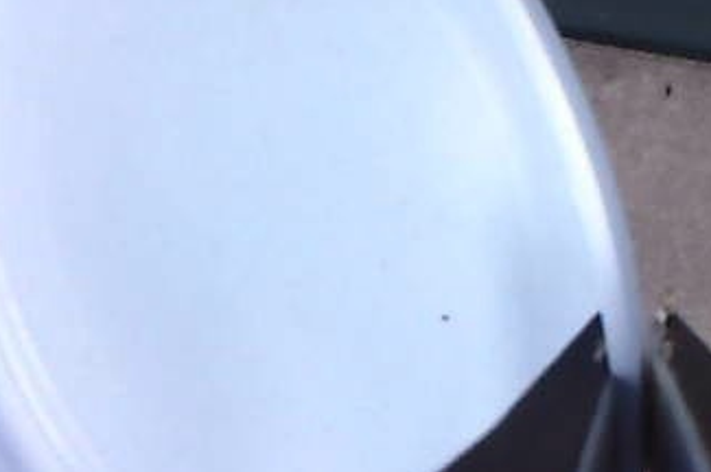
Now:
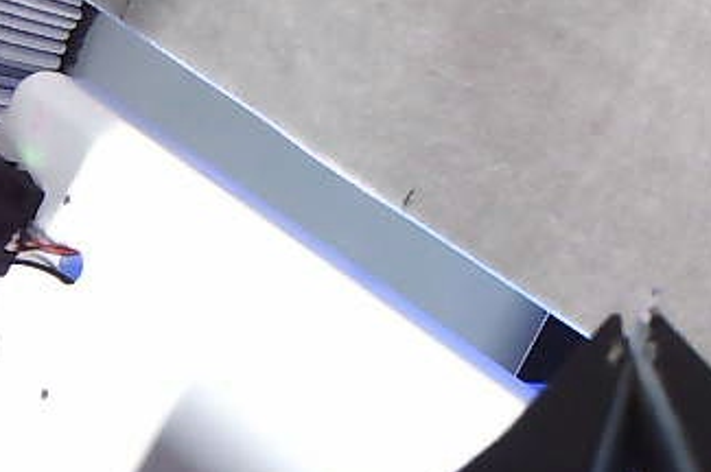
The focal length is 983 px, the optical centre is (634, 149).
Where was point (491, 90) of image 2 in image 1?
hidden
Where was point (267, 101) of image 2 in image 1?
out of view
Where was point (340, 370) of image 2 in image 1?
out of view
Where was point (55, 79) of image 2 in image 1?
out of view
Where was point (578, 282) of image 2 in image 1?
out of view
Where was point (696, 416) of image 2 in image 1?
on the gripper
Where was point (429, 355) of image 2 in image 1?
out of view
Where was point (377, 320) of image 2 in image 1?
out of view
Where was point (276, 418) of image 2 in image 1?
out of view
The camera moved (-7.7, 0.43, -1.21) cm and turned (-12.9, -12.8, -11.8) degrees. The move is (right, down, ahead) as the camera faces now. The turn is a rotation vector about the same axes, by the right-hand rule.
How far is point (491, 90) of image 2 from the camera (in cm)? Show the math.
In image 1: hidden, so can't triangulate
Depth by eye ≈ 45.5 cm
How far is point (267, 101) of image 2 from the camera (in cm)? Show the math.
In image 1: out of view, so can't triangulate
Depth by eye ≈ 50.3 cm
